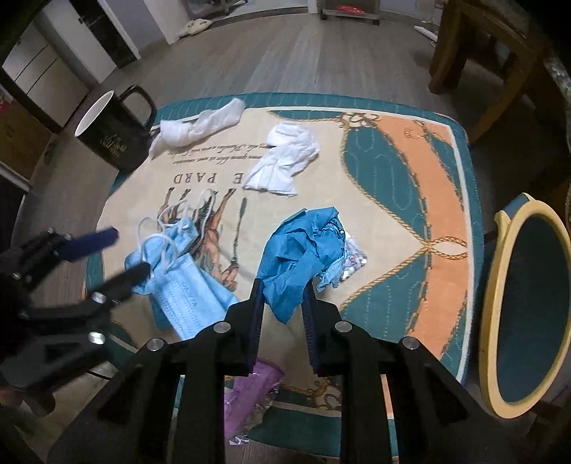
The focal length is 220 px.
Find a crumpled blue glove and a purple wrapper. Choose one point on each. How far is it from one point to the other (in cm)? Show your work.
Crumpled blue glove: at (303, 246), depth ≈ 12.7 cm
Purple wrapper: at (250, 393), depth ≈ 13.9 cm
Offset across the image ≈ 12.4 cm
Depth offset = 13.9 − 12.7 = 1.2 cm
Straight-line distance = √(offset across the image² + depth offset²) = √(12.4² + 1.2²) = 12.5 cm
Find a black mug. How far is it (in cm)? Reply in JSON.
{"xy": [114, 139], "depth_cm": 21.0}
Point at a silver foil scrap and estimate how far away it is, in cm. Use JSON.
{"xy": [353, 261], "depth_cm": 18.1}
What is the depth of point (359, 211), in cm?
19.6
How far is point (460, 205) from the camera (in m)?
0.173
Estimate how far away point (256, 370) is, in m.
0.150
